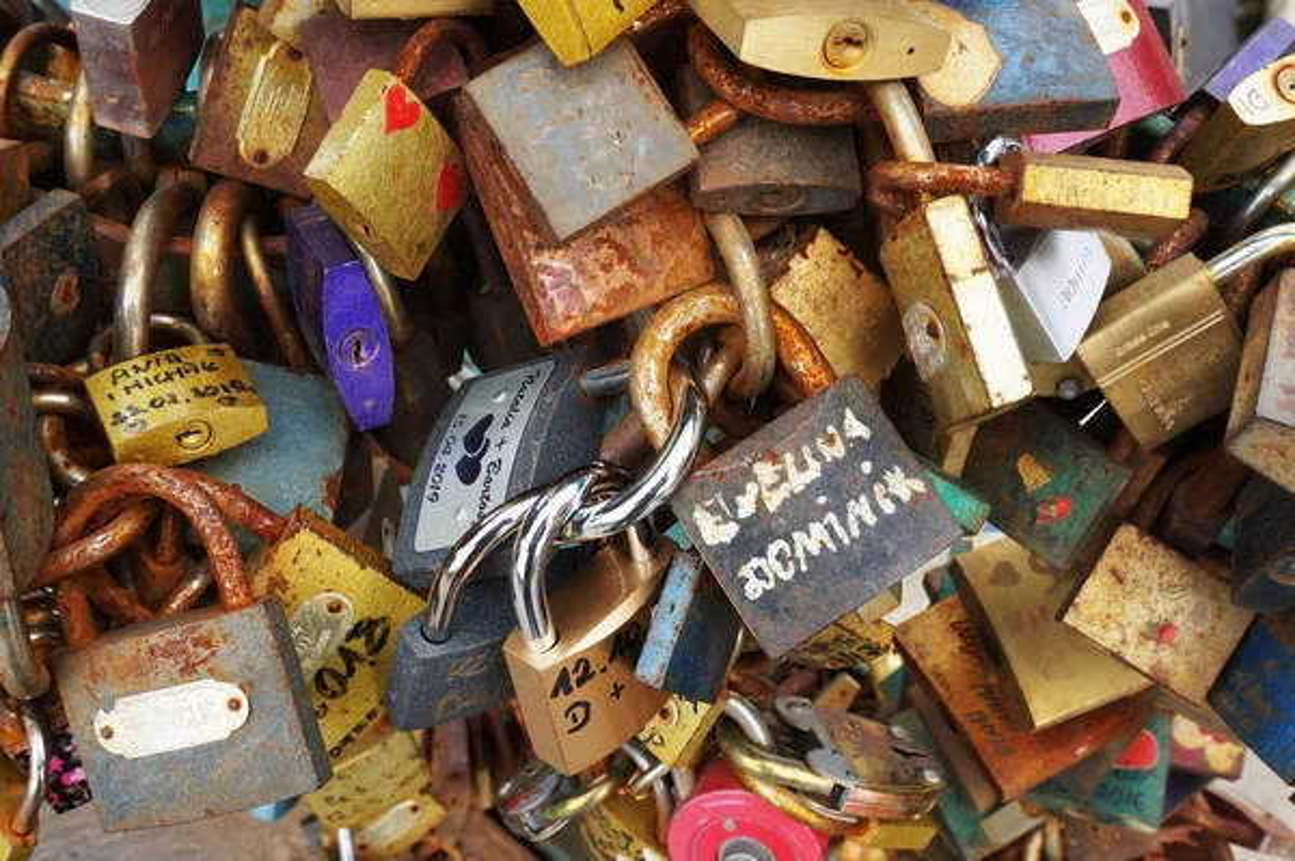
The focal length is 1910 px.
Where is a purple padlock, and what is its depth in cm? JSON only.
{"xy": [342, 316], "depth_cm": 45.9}
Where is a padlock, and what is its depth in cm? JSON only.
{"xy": [186, 689], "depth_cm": 43.6}
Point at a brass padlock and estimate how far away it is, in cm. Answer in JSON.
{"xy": [402, 156], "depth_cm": 43.0}
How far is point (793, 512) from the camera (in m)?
0.42
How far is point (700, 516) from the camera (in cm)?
42.0
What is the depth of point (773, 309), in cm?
43.7
